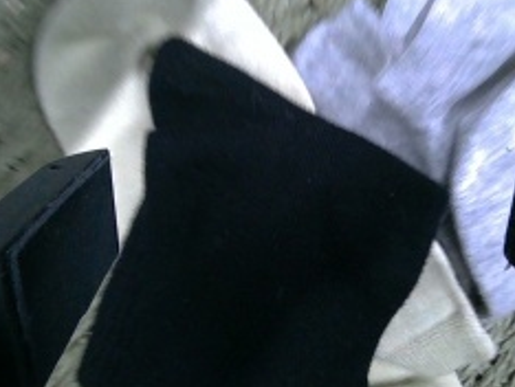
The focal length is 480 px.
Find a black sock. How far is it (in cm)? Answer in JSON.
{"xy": [267, 269], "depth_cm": 13.3}
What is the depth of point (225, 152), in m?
0.135
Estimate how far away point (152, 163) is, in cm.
14.3
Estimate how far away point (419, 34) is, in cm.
11.9
